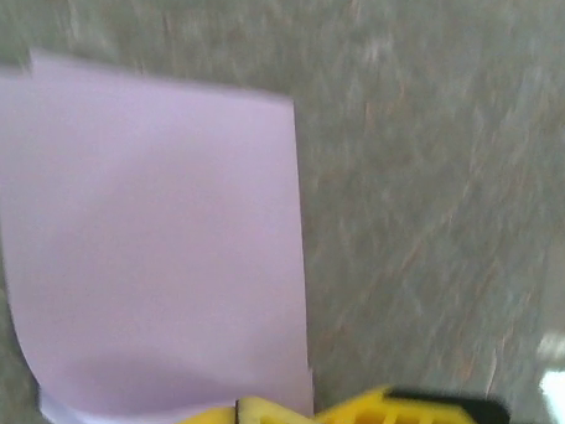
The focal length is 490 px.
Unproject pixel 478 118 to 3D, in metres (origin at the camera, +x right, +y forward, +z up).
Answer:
(0.113, 0.295, 0.053)

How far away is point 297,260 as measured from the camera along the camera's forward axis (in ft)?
0.607

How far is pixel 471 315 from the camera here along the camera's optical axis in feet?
0.861

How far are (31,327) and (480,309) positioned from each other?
22.9cm

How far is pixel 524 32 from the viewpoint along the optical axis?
35.4 centimetres

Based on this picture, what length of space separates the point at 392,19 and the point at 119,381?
0.208 metres

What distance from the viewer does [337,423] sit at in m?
0.160

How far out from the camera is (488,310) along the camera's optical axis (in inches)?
10.87

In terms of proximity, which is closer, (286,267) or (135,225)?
(135,225)

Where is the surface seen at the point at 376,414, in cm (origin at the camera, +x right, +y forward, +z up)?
(3.1, 16.0, -6.7)

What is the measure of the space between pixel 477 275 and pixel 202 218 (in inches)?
6.97

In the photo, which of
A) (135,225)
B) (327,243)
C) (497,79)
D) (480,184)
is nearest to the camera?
(135,225)

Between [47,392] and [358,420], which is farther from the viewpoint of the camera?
[358,420]

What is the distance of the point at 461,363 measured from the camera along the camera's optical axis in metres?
0.251

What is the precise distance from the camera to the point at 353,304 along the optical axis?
20.2 cm

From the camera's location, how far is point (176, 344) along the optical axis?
146 mm

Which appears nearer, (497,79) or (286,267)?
(286,267)

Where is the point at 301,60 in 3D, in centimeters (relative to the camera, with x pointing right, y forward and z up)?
(0.7, 20.1, 6.1)

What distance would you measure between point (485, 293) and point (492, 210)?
1.95 inches

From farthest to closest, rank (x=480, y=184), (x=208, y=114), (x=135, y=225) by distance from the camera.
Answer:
(x=480, y=184), (x=208, y=114), (x=135, y=225)

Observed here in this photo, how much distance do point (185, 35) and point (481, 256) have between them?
7.85 inches

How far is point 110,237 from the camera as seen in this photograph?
137 millimetres

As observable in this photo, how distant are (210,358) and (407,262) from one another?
0.375ft
